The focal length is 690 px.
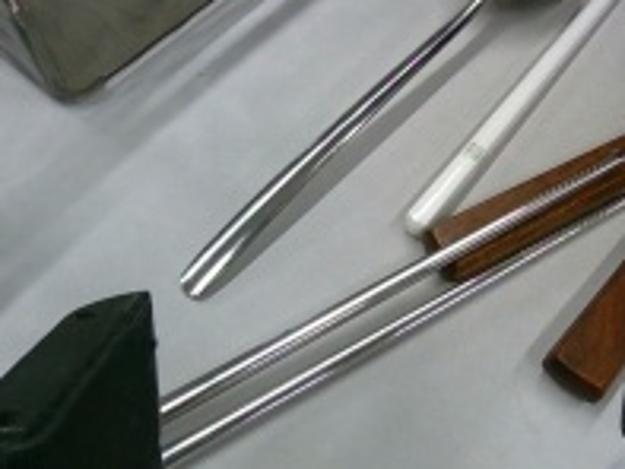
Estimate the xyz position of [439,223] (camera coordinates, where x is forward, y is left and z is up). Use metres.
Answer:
(0.188, -0.035, 0.003)

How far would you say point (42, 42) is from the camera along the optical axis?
199 millimetres

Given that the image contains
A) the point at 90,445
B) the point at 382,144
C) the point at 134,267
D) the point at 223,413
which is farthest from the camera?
the point at 382,144

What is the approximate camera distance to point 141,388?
0.290 ft

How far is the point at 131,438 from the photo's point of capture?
0.09 metres

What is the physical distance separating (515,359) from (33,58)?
6.30 inches

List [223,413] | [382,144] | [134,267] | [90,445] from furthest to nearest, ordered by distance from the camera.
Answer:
[382,144], [134,267], [223,413], [90,445]

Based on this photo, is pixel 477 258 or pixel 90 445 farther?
pixel 477 258

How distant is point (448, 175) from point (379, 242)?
28 mm

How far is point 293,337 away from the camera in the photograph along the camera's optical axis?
0.18 metres

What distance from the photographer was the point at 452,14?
0.786 feet

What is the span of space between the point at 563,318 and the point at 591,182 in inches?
1.52

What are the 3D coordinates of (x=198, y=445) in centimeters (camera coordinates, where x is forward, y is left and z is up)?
(16.5, 2.8, -5.1)

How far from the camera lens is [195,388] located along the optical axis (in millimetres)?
172

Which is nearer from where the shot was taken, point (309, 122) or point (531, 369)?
point (531, 369)

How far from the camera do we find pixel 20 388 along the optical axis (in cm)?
7.2

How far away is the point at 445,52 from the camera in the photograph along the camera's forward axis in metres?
0.23

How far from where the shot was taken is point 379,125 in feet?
0.71

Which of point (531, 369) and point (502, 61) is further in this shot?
point (502, 61)

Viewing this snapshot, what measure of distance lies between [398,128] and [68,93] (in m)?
0.10

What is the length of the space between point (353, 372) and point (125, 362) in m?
0.10

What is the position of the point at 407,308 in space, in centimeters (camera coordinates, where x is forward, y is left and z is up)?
(18.4, -2.6, -2.0)
